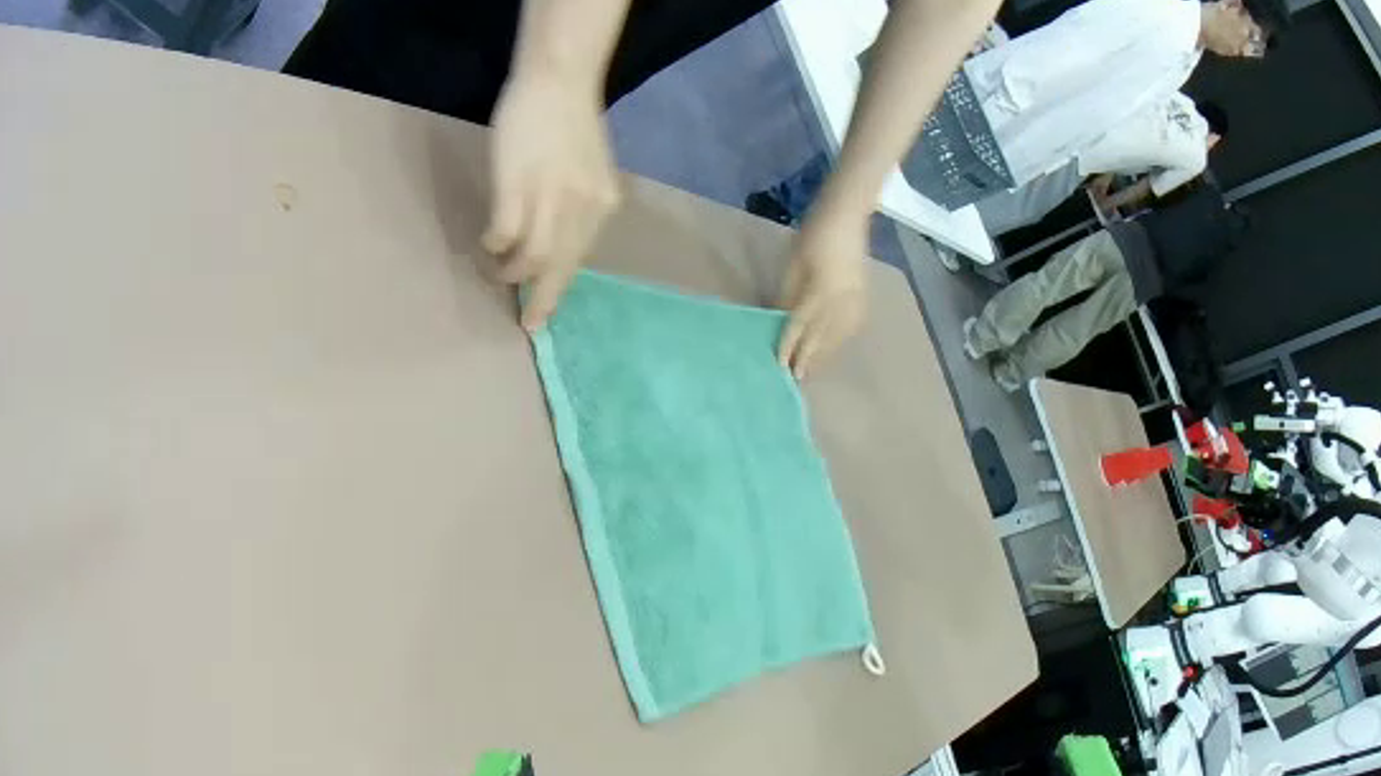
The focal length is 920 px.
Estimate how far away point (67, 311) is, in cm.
34.1
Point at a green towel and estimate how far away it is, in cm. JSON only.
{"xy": [713, 530], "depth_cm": 71.8}
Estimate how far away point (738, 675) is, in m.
0.685
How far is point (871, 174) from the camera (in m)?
0.857
